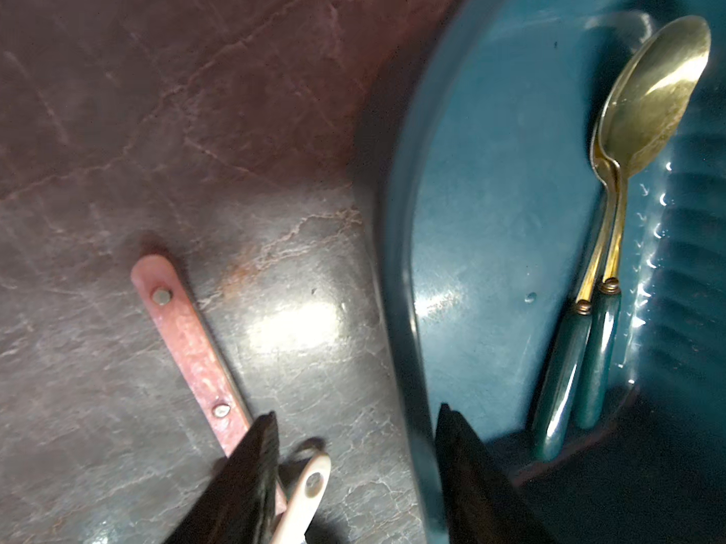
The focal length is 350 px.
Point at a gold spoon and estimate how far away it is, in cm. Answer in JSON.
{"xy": [647, 102], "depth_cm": 12.7}
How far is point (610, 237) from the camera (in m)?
0.156
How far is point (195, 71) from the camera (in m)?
0.096
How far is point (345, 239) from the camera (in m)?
0.125
